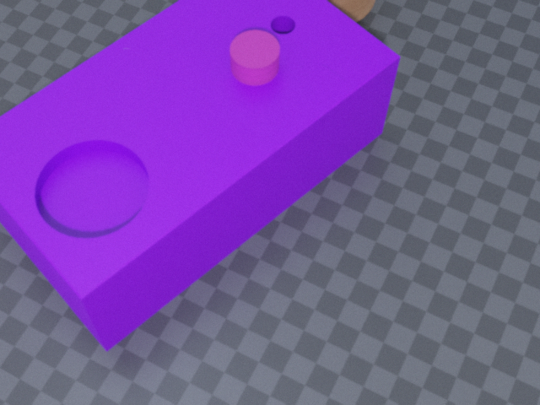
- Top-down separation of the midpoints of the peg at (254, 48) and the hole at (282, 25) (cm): 2.1
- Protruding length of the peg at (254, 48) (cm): 0.9
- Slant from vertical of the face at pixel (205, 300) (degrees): 90
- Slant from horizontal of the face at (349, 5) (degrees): 90
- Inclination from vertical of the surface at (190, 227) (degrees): 0
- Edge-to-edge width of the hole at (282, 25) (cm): 0.9
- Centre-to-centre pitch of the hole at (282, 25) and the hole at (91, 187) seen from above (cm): 8.9
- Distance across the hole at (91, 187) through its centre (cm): 3.5
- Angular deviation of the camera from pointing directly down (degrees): 30
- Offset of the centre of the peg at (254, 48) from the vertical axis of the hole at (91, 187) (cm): 6.9
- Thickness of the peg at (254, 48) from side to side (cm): 1.6
